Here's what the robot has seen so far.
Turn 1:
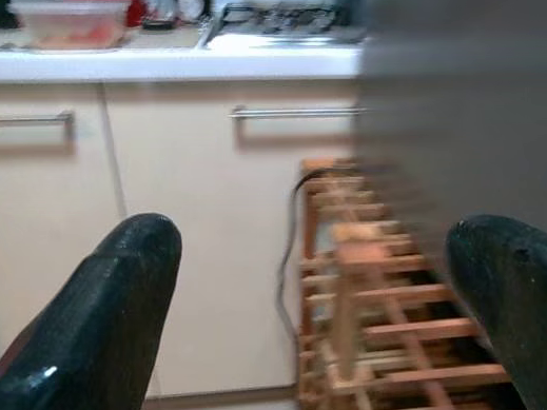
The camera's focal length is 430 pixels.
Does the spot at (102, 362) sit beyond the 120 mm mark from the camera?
No.

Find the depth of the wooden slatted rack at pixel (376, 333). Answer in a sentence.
Its depth is about 377 mm.

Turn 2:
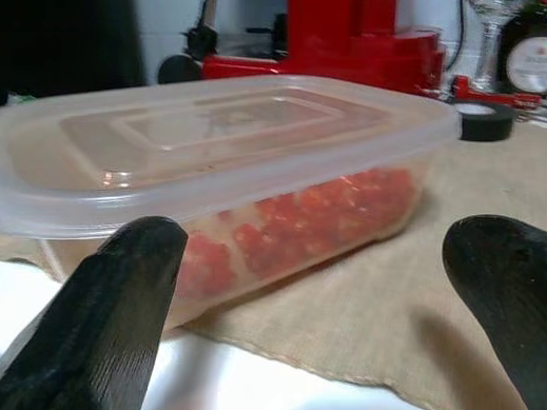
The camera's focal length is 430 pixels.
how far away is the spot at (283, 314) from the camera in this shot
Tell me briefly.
154 mm from the camera.

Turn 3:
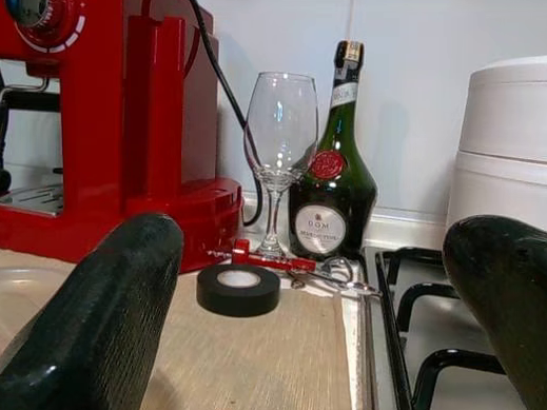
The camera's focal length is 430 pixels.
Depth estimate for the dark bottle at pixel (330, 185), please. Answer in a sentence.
The depth is 451 mm.

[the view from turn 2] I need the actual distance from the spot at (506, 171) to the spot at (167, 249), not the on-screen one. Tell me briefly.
Close to 260 mm.

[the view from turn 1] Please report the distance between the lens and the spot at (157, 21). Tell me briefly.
Maybe 839 mm.

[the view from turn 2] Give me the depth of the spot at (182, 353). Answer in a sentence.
The spot at (182, 353) sits about 141 mm away.

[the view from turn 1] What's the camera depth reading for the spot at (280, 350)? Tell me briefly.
Estimated at 889 mm.

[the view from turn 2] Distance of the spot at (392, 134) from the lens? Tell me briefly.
Somewhere near 164 mm.

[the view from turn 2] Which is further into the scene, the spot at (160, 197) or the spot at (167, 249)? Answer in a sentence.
That would be the spot at (160, 197).

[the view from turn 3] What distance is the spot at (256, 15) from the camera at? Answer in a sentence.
It's roughly 552 mm from the lens.

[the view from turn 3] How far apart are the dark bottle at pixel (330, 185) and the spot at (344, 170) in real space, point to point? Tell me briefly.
23 mm or so.

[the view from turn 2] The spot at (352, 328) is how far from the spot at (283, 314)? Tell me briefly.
Roughly 25 mm.

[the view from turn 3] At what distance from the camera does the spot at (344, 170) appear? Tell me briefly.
455 mm or so.

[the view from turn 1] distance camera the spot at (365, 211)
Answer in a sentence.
It's roughly 551 mm from the lens.

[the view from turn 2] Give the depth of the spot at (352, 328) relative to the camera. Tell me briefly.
Maybe 148 mm.

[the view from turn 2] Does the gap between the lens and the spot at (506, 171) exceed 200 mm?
Yes.

